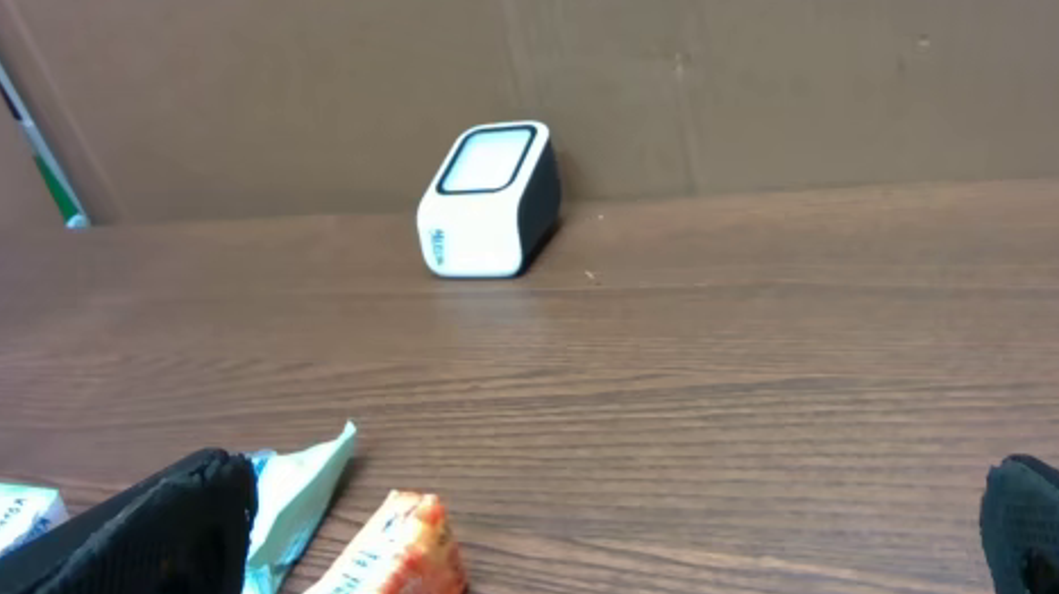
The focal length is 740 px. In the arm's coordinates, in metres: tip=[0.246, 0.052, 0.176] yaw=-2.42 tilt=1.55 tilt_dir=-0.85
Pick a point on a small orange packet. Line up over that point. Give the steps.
Small orange packet: at (391, 588)
Spot straight below the gripper: below the picture
Gap right in the picture: about -0.116 m
Gap up in the picture: about 0.112 m
Picture right, in the arm's axes = (cos(yaw), sin(yaw)) = (cos(-2.42), sin(-2.42)) = (-0.751, -0.661)
Picture up, in the arm's axes = (-sin(yaw), cos(yaw)) = (0.661, -0.751)
Move = gap right * picture right + gap up * picture up = -0.116 * (-0.751, -0.661) + 0.112 * (0.661, -0.751) = (0.161, -0.007) m
New position = tip + move = (0.246, 0.052) + (0.161, -0.007) = (0.407, 0.045) m
Length of the move = sqrt(0.161^2 + (-0.007)^2) = 0.161 m
Lined up before moving (within 0.02 m)? 0.161 >= 0.02, so no
